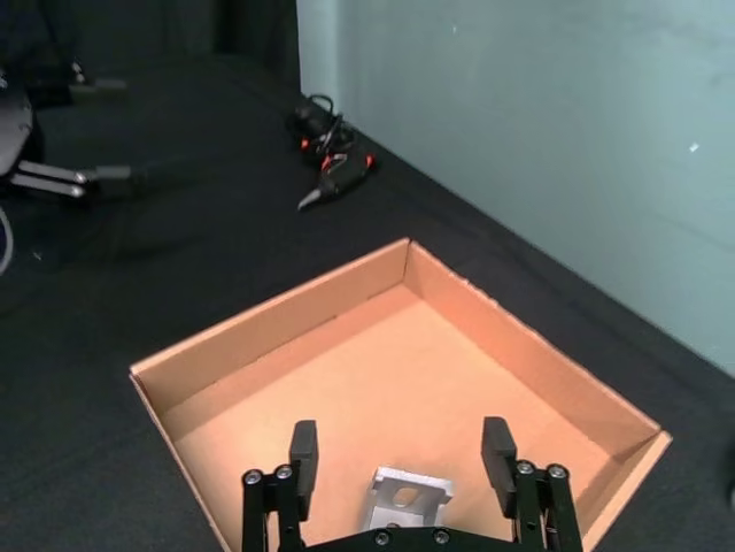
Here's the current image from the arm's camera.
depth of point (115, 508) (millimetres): 219
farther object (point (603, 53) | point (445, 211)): point (603, 53)
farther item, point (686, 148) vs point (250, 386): point (686, 148)
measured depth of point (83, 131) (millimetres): 495
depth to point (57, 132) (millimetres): 487
